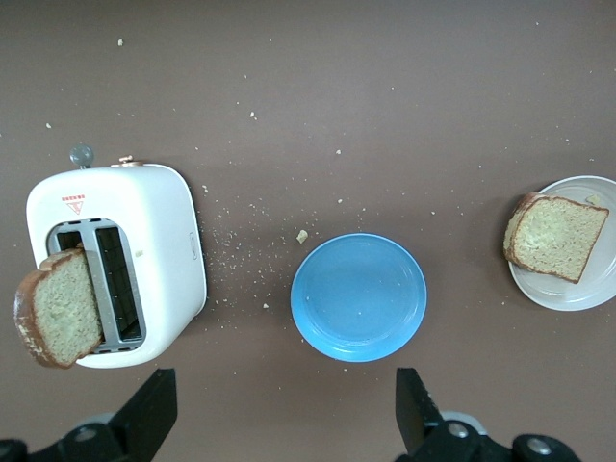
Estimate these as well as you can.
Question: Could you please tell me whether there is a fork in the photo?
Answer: No, there isn't.

Question: depth from camera for the white toaster at (x=164, y=241)
Answer: 418 millimetres

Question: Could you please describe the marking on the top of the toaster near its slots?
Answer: It has a small red triangle with red lettering beside it.

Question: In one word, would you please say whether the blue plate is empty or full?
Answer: Empty

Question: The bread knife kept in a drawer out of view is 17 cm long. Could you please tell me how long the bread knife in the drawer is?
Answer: 17 cm

